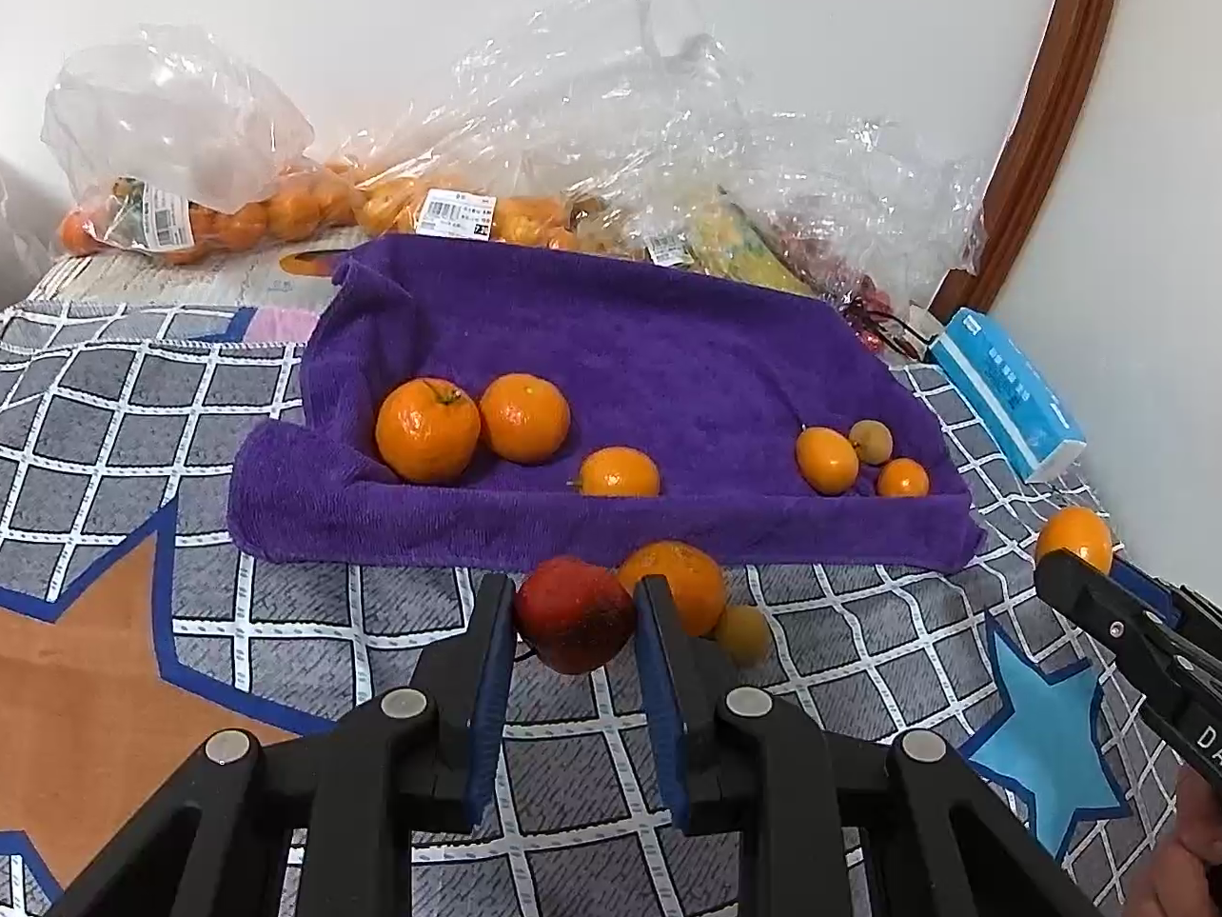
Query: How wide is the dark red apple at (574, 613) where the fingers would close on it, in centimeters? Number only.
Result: 2.2
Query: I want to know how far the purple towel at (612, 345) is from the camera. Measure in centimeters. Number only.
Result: 35.3
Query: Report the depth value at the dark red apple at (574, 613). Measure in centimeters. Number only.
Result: 11.0
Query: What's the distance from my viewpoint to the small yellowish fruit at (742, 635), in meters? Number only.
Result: 0.207
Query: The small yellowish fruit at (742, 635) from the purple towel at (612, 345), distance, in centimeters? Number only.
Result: 20.1
